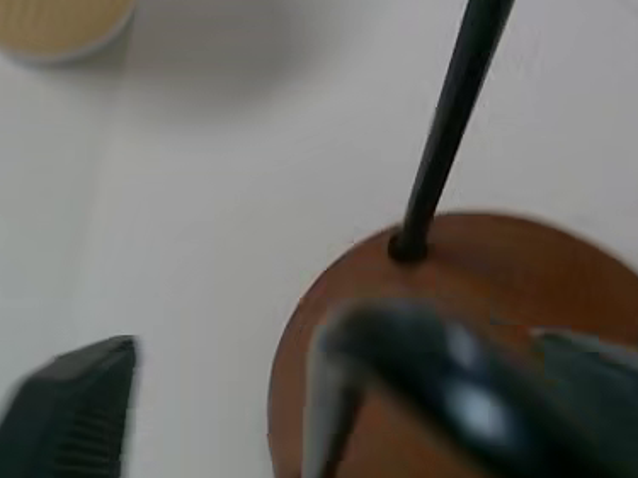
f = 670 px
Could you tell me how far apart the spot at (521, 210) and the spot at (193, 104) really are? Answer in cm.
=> Approx. 10.3 centimeters.
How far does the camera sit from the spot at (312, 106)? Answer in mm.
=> Approx. 209 millimeters.
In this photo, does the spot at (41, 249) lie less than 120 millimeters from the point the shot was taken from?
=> No.
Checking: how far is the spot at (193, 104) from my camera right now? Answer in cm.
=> Approx. 21.0 centimeters.
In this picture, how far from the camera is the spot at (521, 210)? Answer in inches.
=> Approx. 7.4 inches.
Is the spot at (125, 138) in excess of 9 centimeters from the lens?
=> Yes.
